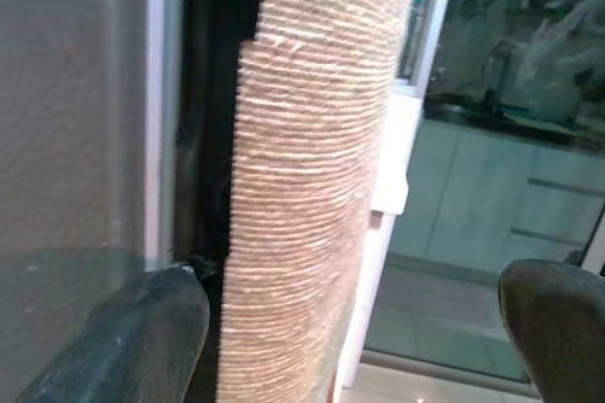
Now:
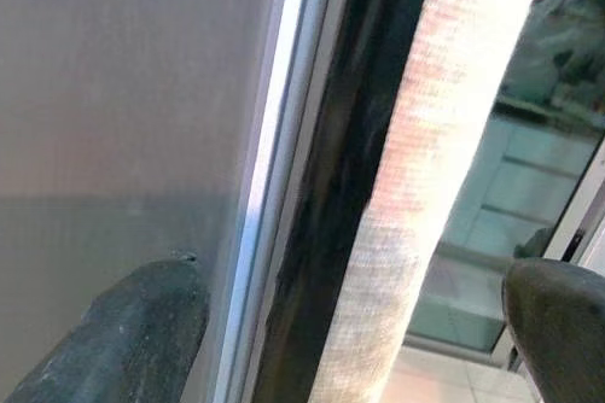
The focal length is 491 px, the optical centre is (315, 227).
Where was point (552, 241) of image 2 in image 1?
[585, 262]
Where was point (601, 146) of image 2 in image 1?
out of view
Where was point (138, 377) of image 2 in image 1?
on the gripper
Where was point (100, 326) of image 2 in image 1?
on the gripper
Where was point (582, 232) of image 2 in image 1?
out of view
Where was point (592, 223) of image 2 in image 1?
out of view
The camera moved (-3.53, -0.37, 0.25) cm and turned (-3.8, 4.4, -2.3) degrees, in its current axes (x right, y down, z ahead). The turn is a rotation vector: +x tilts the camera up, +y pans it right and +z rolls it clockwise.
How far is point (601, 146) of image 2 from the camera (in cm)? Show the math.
Match in image 1: out of view, so can't triangulate
Depth ≈ 115.8 cm
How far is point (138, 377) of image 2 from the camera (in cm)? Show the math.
Match in image 1: it moves with the camera, so can't triangulate
Depth ≈ 6.7 cm
